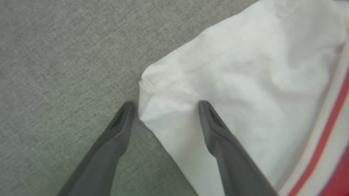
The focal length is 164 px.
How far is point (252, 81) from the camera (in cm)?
9.4
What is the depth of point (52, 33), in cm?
8.9
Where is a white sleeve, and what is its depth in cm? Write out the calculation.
Position in the image: (234, 77)
Opposite edges: (220, 21), (303, 149)
Apparent size = sqrt((303 - 220)**2 + (149 - 21)**2) = 153 px
Actual size ~ 9.4 cm
Distance from the camera = focal length * actual size / apparent size = 164 * 9.4 / 153 = 10.1 cm
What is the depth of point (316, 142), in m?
0.10
